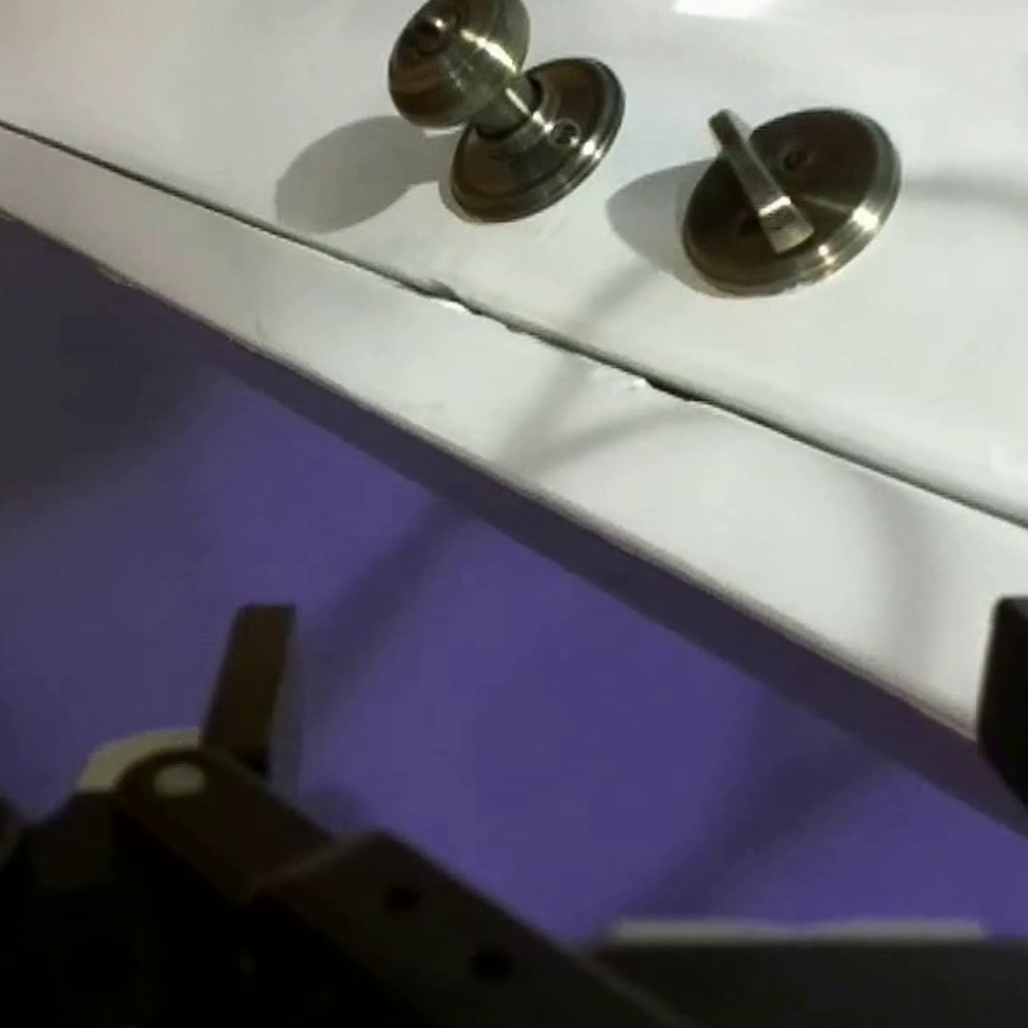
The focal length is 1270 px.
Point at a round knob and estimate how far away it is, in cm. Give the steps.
Pixel: (466, 37)
Opposite edges: (391, 53), (525, 53)
Span in pixels = 525 − 391 = 134 px
Physical span ≈ 4.3 cm
Distance from the camera = focal length × physical span ÷ span in pixels = 1270 × 4.3 ÷ 134 = 40.8 cm
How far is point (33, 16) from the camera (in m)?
0.792
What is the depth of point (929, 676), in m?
0.260
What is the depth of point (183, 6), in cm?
67.4
